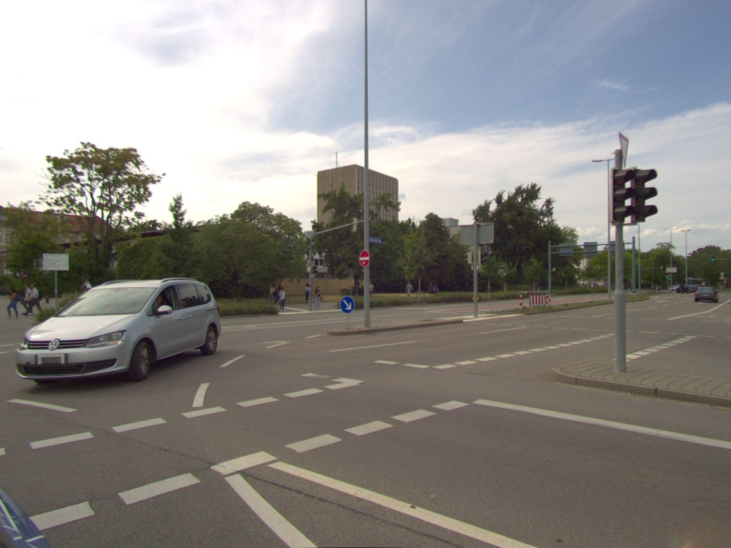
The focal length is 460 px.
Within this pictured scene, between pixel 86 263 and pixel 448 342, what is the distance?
50168 mm

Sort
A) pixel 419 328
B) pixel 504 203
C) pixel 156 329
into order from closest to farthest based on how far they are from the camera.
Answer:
pixel 156 329 < pixel 419 328 < pixel 504 203

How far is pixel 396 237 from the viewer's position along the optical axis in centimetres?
4857

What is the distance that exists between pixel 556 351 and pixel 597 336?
163 inches

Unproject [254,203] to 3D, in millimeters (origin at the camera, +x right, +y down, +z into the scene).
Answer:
(-9627, -5916, 39445)

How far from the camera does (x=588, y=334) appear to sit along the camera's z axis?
13.9 m

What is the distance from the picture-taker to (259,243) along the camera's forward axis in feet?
113

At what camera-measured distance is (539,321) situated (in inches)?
752

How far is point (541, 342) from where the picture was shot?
12151 mm

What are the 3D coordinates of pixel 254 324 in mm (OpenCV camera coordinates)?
(-5390, 2372, 21958)

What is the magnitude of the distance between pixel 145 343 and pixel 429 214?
59.1 metres

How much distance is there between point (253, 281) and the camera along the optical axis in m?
33.3

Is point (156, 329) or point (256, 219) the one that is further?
point (256, 219)

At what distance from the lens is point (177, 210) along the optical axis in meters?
25.2

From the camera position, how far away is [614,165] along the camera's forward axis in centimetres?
706

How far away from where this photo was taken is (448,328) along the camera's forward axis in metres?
17.0

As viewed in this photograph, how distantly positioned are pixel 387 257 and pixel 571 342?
34340 mm

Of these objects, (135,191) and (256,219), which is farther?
(135,191)

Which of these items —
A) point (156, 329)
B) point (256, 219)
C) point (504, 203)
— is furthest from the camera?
point (504, 203)

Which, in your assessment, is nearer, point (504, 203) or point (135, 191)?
point (135, 191)

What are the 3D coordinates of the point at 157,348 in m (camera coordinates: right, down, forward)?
(-3.71, 1.29, 8.09)

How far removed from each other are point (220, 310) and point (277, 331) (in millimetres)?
6428

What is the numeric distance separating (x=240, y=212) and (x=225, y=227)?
1844mm
